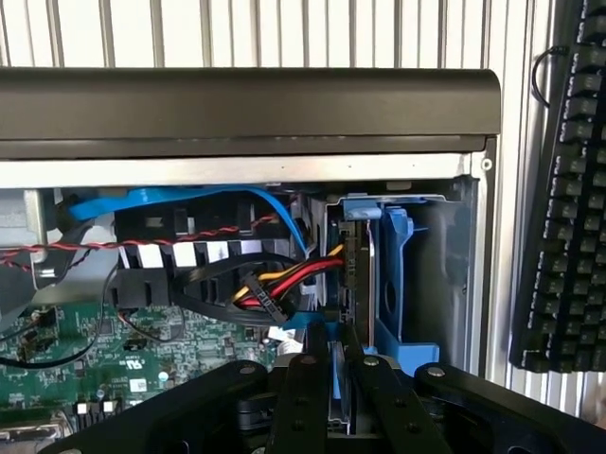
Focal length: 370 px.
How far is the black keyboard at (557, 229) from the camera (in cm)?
33.9
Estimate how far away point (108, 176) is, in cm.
15.1
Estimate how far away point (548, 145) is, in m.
0.334
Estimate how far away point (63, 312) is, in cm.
30.7
